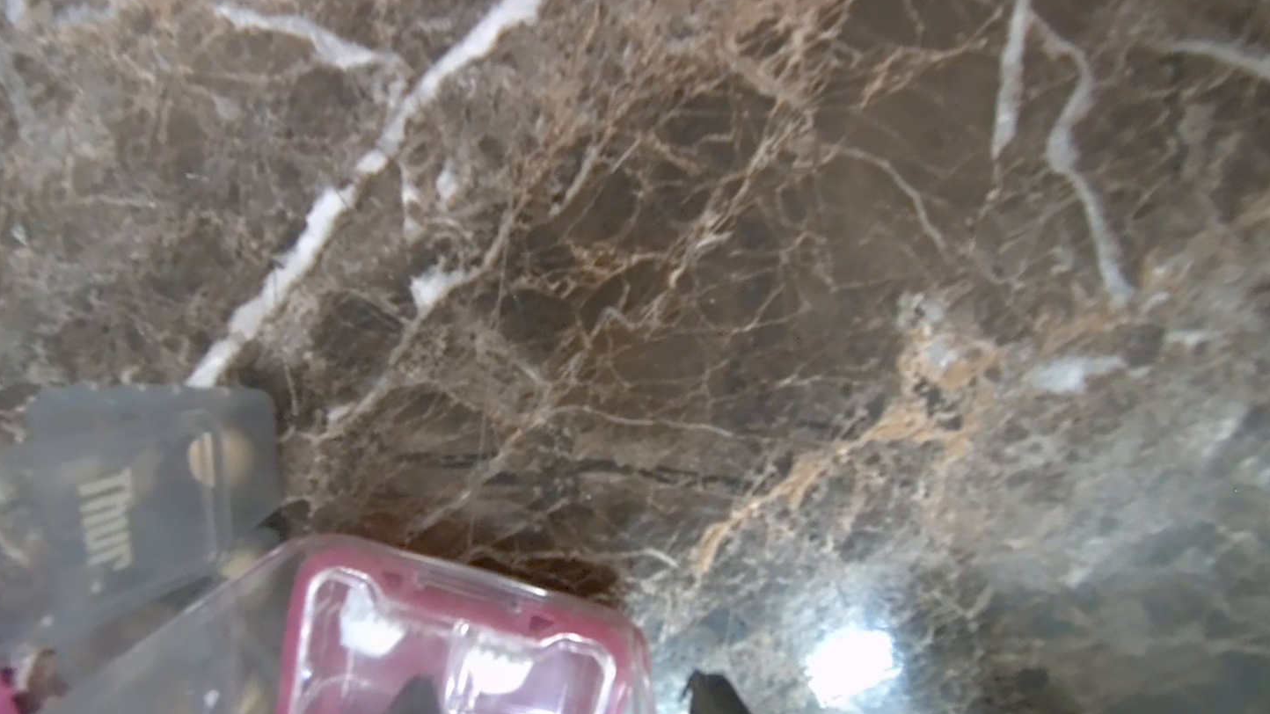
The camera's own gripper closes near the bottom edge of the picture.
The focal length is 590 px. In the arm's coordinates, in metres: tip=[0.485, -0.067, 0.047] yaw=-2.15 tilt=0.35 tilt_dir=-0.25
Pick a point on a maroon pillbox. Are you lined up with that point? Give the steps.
Maroon pillbox: pixel (501, 628)
Going straight down, the gripper lands at: (579, 650)
Offset right in the image ≈ -0.014 m
Offset up in the image ≈ 0.004 m
Image right, in the arm's axes = (cos(yaw), sin(yaw)) = (cos(-2.15), sin(-2.15)) = (-0.547, -0.837)
Image up, in the arm's axes = (-sin(yaw), cos(yaw)) = (0.837, -0.547)
Move = offset right * image right + offset up * image up = -0.014 * (-0.547, -0.837) + 0.004 * (0.837, -0.547) = (0.011, 0.010) m
Goal = tip + move = (0.485, -0.067) + (0.011, 0.010) = (0.496, -0.057) m
Distance to move = sqrt(0.011^2 + 0.010^2) = 0.015 m
Lined up (within 0.02 m)? 0.015 < 0.02, so yes
